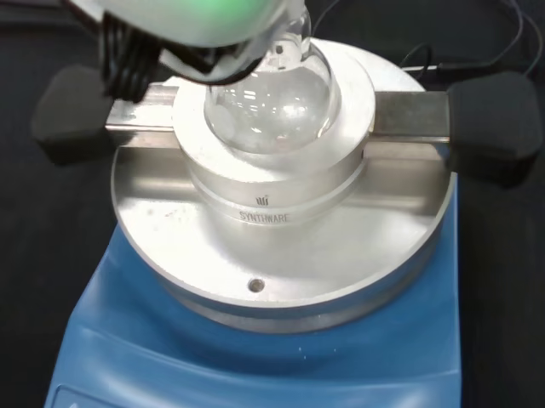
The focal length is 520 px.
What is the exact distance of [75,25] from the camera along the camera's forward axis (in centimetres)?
42.4

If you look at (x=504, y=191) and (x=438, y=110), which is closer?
(x=438, y=110)

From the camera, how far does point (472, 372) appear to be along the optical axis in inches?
9.83

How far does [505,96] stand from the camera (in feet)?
0.621

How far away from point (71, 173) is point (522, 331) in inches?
10.93

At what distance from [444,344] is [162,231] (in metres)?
0.117

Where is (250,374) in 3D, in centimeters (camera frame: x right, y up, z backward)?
(-0.9, -6.5, -19.8)

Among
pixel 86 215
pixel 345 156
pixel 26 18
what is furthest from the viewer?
pixel 26 18

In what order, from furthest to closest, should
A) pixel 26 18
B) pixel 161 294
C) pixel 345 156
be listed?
pixel 26 18
pixel 161 294
pixel 345 156

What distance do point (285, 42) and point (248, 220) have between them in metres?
0.068

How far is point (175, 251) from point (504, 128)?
12.5 cm

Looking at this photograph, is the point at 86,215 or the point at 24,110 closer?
the point at 86,215

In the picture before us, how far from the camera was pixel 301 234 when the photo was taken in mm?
195

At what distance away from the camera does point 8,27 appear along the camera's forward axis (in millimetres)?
428

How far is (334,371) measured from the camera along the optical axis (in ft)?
0.649

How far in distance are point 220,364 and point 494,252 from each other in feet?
0.544

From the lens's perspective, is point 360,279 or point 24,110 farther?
point 24,110

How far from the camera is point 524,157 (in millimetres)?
173

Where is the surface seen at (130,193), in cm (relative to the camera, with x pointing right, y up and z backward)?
(-5.8, 0.5, -21.1)

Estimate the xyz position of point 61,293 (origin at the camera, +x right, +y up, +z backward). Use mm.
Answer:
(-118, -49, -290)

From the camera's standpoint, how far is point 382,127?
0.628 ft

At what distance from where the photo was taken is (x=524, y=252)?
283 millimetres

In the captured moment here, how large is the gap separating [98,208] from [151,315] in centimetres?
12.8
